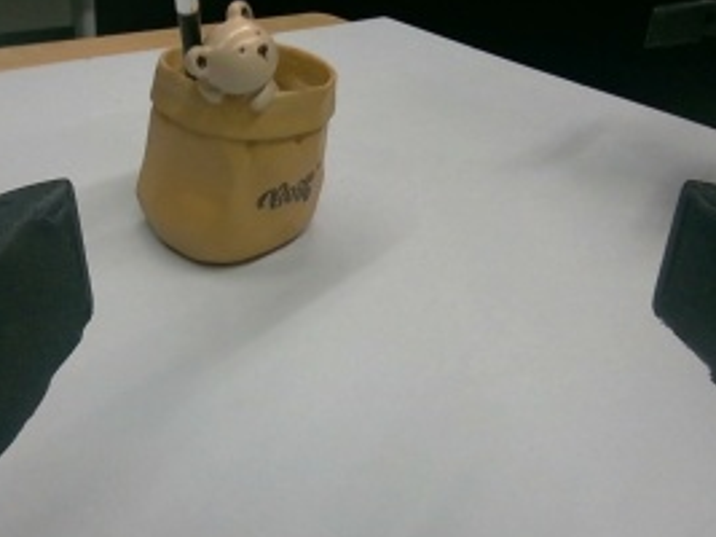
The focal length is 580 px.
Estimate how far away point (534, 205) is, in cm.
35.8
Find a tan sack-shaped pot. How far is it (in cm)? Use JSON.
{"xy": [231, 170], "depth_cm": 23.0}
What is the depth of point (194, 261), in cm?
25.7
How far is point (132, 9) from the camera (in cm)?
230.5
